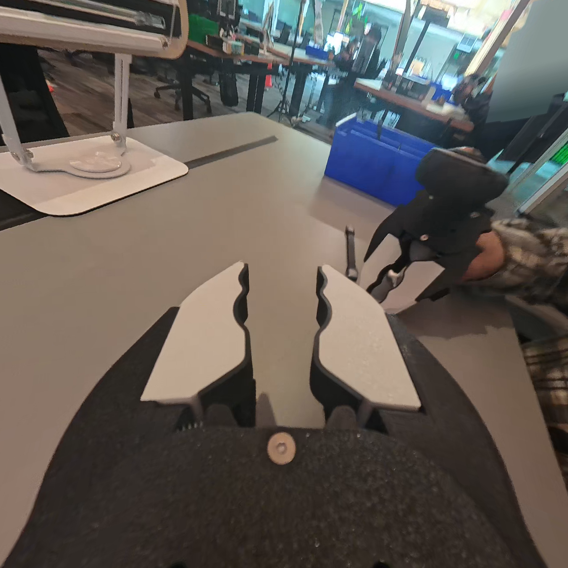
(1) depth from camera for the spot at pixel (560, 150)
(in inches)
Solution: approx. 141.9in
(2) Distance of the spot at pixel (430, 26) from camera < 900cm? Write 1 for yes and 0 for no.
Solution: 1
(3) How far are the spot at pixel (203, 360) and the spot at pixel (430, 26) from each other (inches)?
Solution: approx. 248.7in
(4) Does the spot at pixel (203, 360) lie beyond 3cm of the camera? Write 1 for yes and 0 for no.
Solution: 1
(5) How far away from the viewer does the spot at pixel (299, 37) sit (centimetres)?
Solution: approx. 406.7cm
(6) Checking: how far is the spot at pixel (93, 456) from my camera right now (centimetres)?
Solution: approx. 5.1cm
